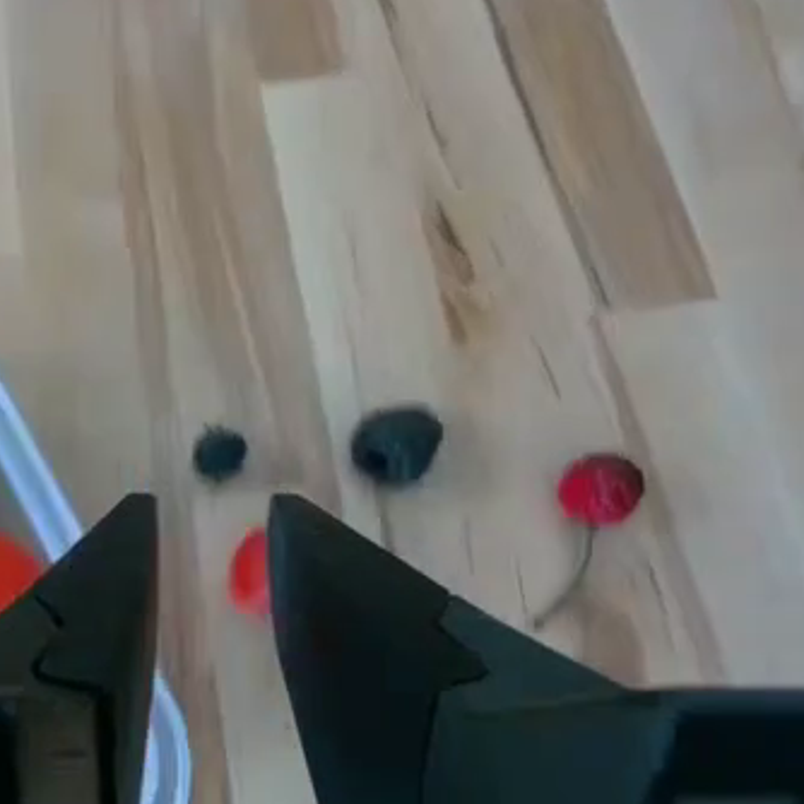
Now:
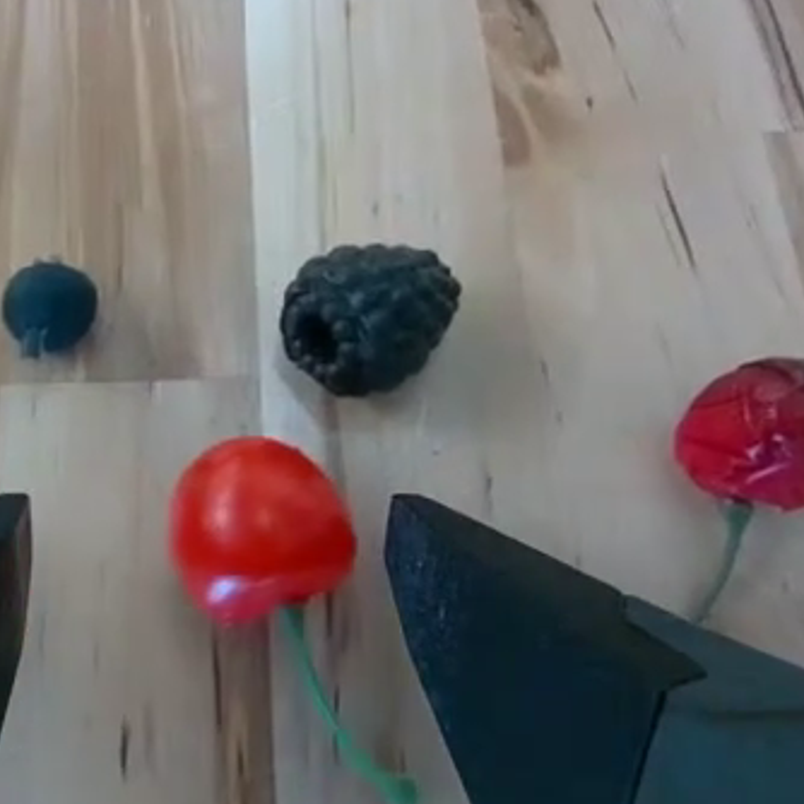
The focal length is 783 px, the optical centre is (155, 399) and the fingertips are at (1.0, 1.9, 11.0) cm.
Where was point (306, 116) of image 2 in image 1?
[339, 320]
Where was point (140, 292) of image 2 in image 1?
[263, 435]
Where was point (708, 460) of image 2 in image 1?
[572, 508]
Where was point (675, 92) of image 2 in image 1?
[538, 292]
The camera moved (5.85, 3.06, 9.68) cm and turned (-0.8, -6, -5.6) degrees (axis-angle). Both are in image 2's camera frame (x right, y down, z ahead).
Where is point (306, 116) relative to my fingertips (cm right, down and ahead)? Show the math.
Same point in image 1: (339, 320)
Lens distortion: small
Corrected for the turn = (339, 320) rotated by (0.8, 6, 5.6) degrees = (436, 329)
Disparity in y = 329 - 116 = 213 px
Pixels from centre = 329 - 399 = -70 px
Depth = (focal length · move down - pixels from centre · move ahead) / disparity = (783 · 3.06 - (-70) · 9.68) / 213 = (2395.98 - (-677.6)) / 213 = 3073.58 / 213 = 14.4 cm
Right of the camera = (x - centre x) · depth / focal length = (306 - 155) · 14.4 / 783 = 2.8 cm
Down from the camera = (y - centre y) · depth / focal length = (116 - 399) · 14.4 / 783 = -5.2 cm
From the fingertips = (right, down, depth) - fingertips = (2.8, -5.2, 14.4) - (1.0, 1.9, 11.0) = (1.8, -7.1, 3.4) cm
Between the fingers? no
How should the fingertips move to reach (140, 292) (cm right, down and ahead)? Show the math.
Same point in image 1: (263, 435)
Lens distortion: small
Corrected for the turn = (263, 435) rotated by (0.8, 6, 5.6) degrees = (344, 439)
Disparity in x = 344 - 140 = 204 px
Pixels from centre = 344 - 155 = 189 px
Depth = (focal length · move right - pixels from centre · move ahead) / disparity = (783 · 5.85 - 189 · 9.68) / 204 = (4580.55 - 1829.52) / 204 = 2751.03 / 204 = 13.5 cm
Right of the camera = (x - centre x) · depth / focal length = (140 - 155) · 13.5 / 783 = -0.3 cm
Down from the camera = (y - centre y) · depth / focal length = (292 - 399) · 13.5 / 783 = -1.8 cm
From the fingertips = (right, down, depth) - fingertips = (-0.3, -1.8, 13.5) - (1.0, 1.9, 11.0) = (-1.3, -3.7, 2.5) cm
Between the fingers? no
